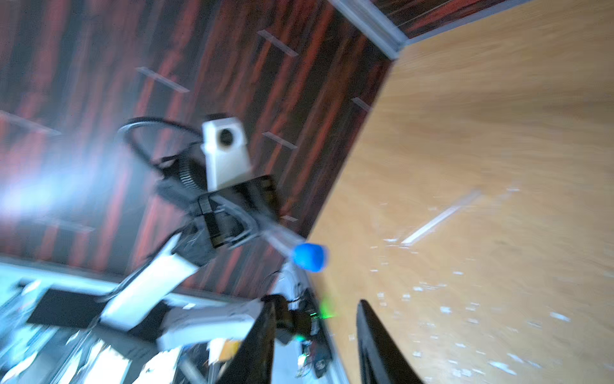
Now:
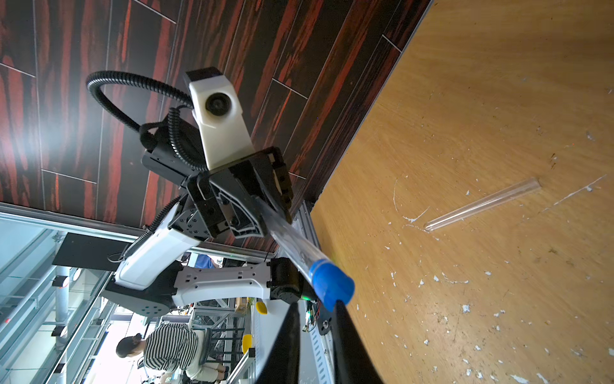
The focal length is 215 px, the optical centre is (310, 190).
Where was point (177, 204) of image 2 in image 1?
[179, 233]
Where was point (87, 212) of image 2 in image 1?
[78, 259]
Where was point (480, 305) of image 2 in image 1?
[456, 303]
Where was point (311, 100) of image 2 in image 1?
[300, 148]
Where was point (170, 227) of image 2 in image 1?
[172, 252]
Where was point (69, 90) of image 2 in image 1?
[86, 145]
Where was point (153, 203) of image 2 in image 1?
[146, 249]
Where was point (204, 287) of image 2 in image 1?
[194, 325]
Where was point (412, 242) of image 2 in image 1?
[394, 260]
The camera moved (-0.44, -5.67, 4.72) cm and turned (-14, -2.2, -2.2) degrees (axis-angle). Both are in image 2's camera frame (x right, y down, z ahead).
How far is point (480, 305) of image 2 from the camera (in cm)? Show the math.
Same point in image 1: (456, 303)
Lens distortion: small, but non-square pixels can throw off triangulation
Depth by eye ≈ 27.3 cm
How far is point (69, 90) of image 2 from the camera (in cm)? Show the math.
Same point in image 1: (86, 145)
Lens distortion: small, but non-square pixels can throw off triangulation
Depth by eye ≈ 52.0 cm
